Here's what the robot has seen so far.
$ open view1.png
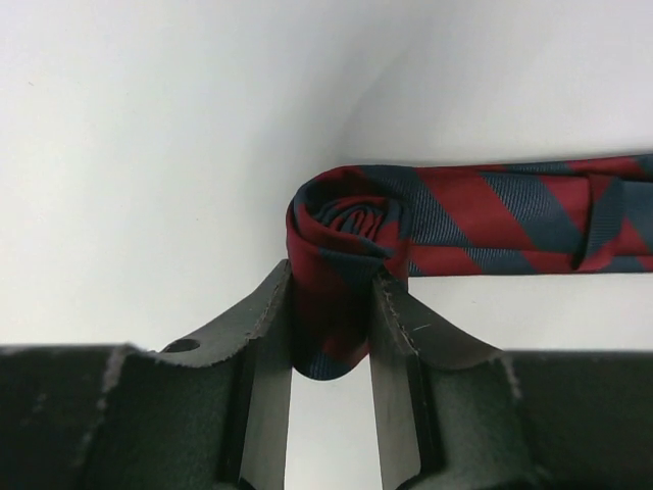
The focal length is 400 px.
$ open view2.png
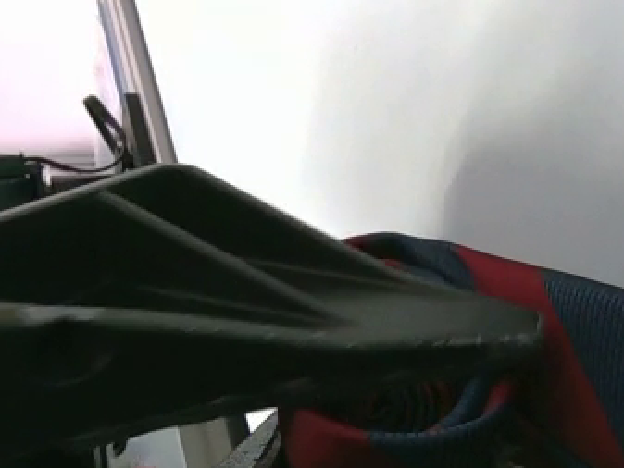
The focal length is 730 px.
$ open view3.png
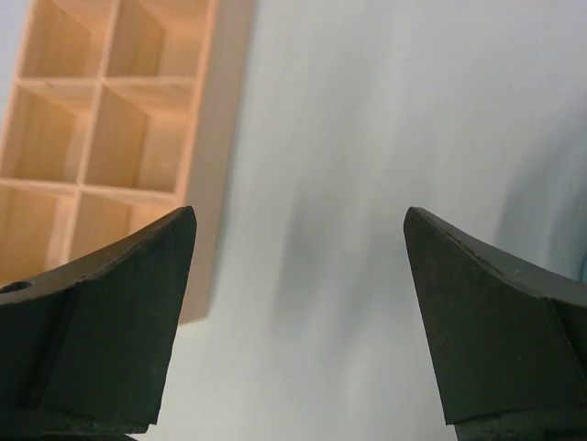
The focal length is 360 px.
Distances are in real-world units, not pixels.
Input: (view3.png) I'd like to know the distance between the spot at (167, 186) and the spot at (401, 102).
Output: 20.8 cm.
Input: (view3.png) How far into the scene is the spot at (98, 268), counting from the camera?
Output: 8.2 cm.
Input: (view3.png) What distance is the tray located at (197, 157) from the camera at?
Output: 24.9 cm.
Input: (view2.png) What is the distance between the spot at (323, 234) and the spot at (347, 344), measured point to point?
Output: 3.2 cm.
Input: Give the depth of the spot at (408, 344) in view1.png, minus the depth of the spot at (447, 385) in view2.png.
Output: -3.6 cm.
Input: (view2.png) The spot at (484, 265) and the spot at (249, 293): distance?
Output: 5.0 cm.
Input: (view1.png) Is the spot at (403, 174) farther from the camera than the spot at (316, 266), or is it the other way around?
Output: The spot at (403, 174).
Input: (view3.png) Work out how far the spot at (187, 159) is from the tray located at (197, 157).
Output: 1.1 cm.
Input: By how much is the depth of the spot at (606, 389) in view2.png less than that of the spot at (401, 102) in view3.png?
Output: 18.3 cm.
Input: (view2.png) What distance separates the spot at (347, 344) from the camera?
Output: 11.1 cm.
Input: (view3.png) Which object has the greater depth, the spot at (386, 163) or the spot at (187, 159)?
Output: The spot at (386, 163).
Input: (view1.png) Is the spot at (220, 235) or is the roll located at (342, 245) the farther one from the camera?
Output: The spot at (220, 235).
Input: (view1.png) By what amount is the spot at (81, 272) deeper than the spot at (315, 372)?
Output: 5.3 cm.
